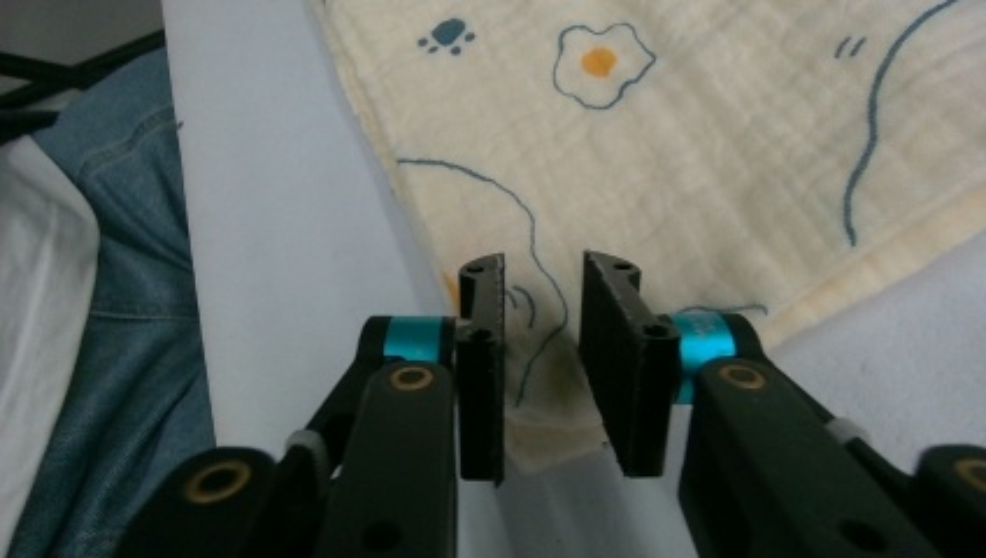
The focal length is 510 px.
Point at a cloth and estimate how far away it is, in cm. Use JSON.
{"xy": [731, 142], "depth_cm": 12.2}
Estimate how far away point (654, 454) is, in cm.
7.3
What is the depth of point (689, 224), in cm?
11.5
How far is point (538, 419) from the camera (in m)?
0.10
